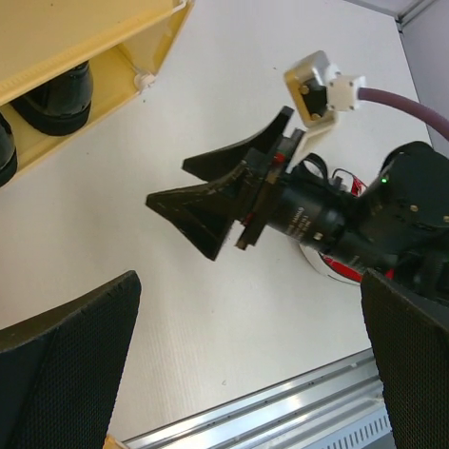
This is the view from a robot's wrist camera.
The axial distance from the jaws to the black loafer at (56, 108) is 0.273 m.
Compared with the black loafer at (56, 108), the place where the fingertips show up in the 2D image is lower.
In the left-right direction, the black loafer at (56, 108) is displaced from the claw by 0.207 m left.
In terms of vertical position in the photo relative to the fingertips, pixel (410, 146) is further up.
